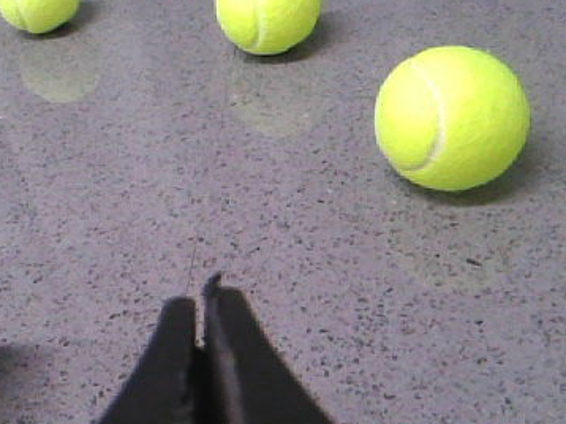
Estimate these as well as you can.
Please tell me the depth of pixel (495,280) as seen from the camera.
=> About 33.4cm.
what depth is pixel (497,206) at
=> I'd estimate 36.9cm.
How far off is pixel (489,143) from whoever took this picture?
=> About 34.8cm.
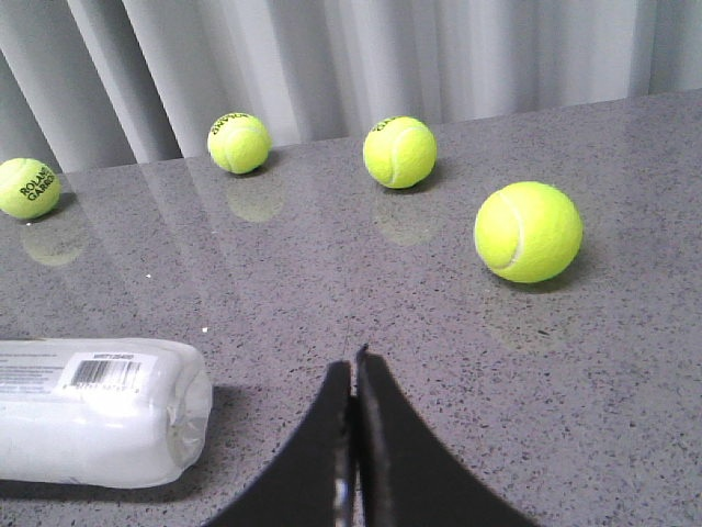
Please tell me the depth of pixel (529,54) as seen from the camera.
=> About 61.0cm.
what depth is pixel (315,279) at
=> I'd estimate 41.9cm.
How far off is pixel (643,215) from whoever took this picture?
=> About 40.7cm.
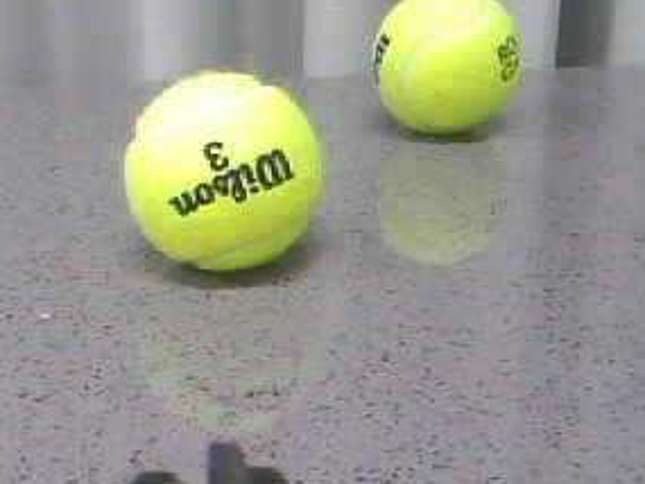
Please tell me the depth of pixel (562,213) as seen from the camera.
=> About 43.8cm.
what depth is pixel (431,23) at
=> I'd estimate 50.1cm.
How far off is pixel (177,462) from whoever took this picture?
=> About 27.5cm.
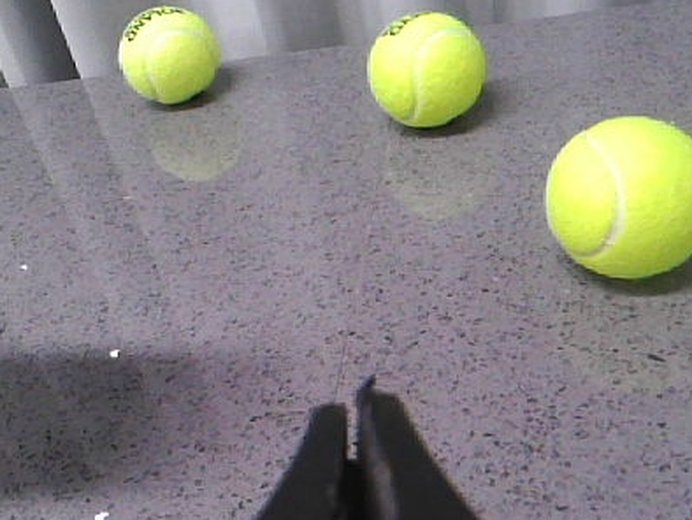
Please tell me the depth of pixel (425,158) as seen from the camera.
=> About 48.7cm.
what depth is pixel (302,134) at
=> I'd estimate 54.1cm.
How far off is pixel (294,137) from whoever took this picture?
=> About 53.9cm.
